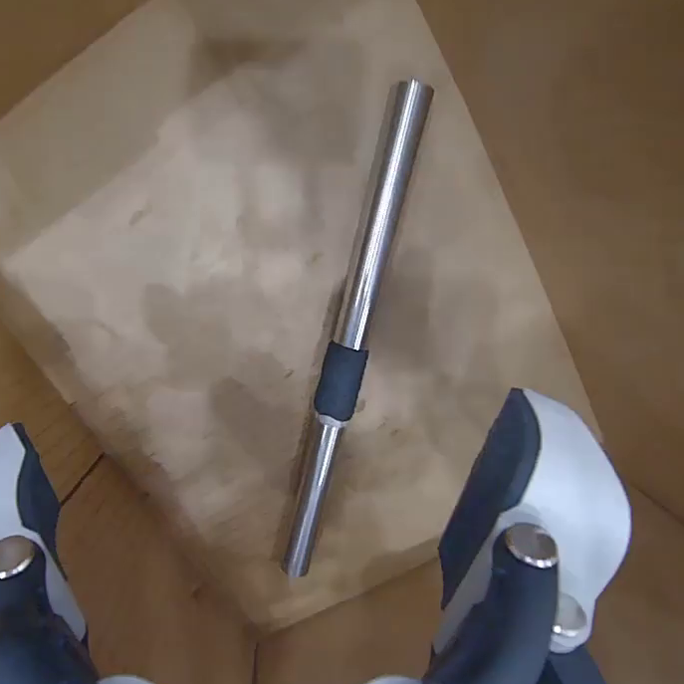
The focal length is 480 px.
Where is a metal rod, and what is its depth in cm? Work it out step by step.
Position in the image: (355, 332)
Endpoints: (291, 577), (413, 80)
Apparent size = sqrt((413 - 291)^2 + (577 - 80)^2) = 512 px
Physical size ≈ 23.7 cm
Distance from the camera = focal length * physical size / apparent size = 480 * 23.7 / 512 = 22.2 cm
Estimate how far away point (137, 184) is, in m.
0.204
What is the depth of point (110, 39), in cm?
18.5
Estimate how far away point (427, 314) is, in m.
0.218
